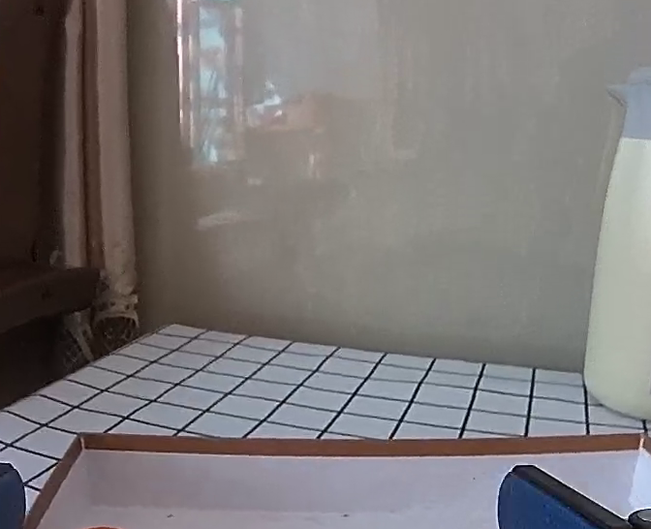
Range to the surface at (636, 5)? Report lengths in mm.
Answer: 607mm.
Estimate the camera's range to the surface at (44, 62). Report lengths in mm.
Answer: About 705mm.
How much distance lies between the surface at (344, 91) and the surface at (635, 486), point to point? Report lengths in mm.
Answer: It's about 469mm.
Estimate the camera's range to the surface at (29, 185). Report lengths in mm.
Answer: Looks like 702mm.
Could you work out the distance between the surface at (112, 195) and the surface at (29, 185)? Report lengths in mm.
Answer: Estimated: 96mm.
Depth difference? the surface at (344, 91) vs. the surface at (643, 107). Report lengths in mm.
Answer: Just about 195mm.
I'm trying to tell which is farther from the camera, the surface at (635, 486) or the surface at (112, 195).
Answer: It's the surface at (112, 195).
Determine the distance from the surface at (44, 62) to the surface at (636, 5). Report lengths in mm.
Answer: roughly 596mm
